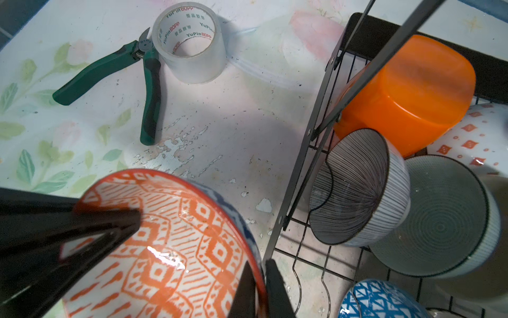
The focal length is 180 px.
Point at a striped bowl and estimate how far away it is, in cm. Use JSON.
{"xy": [362, 178], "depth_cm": 20.1}
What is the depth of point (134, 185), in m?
0.095
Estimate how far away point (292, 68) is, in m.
0.285
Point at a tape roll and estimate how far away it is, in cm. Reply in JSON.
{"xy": [187, 20], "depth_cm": 26.8}
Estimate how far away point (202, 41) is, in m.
0.293
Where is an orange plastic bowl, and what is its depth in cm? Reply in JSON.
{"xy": [413, 102], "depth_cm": 16.1}
